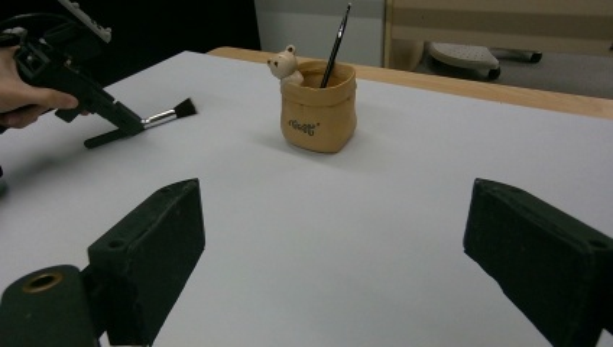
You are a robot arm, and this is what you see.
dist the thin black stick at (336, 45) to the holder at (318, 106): 78 mm
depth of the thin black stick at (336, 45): 329 mm
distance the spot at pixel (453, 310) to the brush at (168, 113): 408 mm
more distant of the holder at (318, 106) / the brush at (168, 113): the brush
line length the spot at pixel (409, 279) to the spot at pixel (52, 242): 308 mm
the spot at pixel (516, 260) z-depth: 78 mm
